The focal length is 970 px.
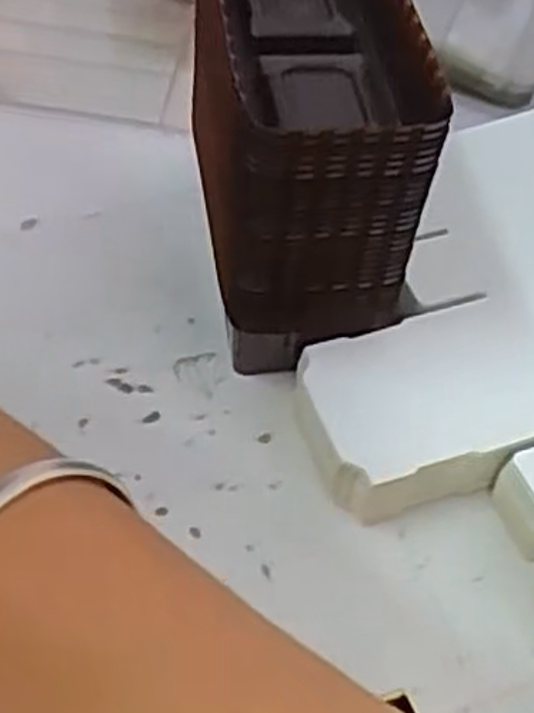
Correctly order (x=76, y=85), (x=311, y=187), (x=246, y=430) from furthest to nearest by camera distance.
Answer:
1. (x=76, y=85)
2. (x=246, y=430)
3. (x=311, y=187)

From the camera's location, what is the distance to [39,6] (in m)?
0.433

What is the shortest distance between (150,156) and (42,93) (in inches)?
2.35

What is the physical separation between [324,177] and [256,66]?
53 millimetres

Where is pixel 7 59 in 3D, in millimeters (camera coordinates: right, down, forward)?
(-113, -130, 414)

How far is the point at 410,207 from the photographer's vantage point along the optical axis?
267 mm

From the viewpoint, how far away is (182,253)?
0.355 m

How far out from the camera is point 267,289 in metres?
0.288

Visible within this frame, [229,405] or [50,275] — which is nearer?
[229,405]

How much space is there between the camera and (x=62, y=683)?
184 mm

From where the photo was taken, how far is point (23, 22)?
0.426 m

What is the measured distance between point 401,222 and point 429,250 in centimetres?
6.8

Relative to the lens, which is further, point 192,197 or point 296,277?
point 192,197

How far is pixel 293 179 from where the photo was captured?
9.73 inches

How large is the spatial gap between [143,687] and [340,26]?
8.01 inches

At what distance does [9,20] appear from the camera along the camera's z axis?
16.82 inches

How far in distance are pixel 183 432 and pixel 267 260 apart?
0.068 metres

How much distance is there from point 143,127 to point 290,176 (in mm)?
162

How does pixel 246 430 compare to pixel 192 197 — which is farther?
pixel 192 197

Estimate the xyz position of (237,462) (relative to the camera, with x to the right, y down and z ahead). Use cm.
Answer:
(-0.9, 3.2, 30.9)

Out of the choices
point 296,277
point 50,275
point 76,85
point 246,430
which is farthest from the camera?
point 76,85

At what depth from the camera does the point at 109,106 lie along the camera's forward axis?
39.6 centimetres

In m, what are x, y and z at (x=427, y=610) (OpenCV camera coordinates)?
(0.047, 0.073, 0.290)
